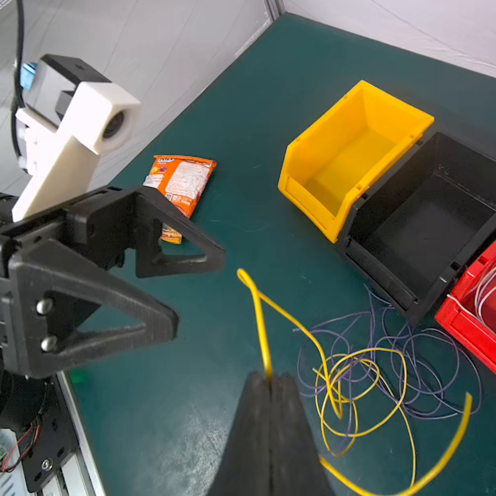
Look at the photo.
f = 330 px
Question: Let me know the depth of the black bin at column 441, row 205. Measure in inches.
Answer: about 16.8 inches

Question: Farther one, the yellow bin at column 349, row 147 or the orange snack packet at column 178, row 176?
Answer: the orange snack packet

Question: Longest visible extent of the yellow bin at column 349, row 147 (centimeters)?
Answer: about 18.2 centimeters

